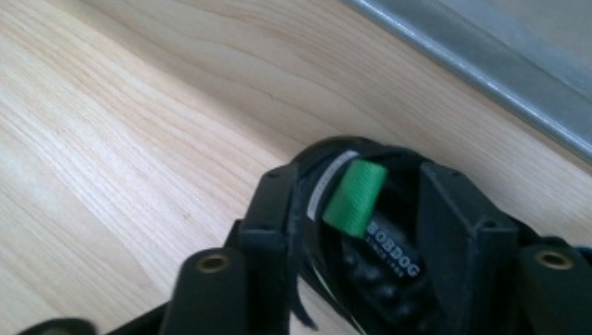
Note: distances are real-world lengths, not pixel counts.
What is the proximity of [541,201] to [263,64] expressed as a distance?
0.16 metres

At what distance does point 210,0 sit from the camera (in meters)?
0.22

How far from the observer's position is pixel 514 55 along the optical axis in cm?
19.4

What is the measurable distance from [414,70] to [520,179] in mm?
76

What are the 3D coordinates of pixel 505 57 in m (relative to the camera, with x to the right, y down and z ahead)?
(0.107, -0.056, 0.194)

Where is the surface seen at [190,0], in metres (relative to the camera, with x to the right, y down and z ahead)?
(-0.057, -0.090, 0.218)

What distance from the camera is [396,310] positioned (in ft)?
0.33

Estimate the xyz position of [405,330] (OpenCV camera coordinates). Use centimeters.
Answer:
(2.8, 4.2, 10.0)

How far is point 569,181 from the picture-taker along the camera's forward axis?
186 millimetres

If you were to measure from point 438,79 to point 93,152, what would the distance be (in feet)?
0.60

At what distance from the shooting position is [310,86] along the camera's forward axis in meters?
0.20

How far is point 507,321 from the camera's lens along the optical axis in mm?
69

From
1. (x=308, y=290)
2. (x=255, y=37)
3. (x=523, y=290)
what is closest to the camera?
(x=523, y=290)

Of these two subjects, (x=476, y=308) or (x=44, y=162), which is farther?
(x=44, y=162)

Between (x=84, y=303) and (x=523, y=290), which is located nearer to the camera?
(x=523, y=290)

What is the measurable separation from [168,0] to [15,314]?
0.586ft

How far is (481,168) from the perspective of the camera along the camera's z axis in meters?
0.19

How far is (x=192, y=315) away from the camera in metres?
0.06

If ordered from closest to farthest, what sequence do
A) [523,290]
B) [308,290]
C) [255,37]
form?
[523,290] < [308,290] < [255,37]

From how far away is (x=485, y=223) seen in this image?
0.07m

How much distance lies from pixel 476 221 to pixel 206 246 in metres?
0.15

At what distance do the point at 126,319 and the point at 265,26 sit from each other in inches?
6.48
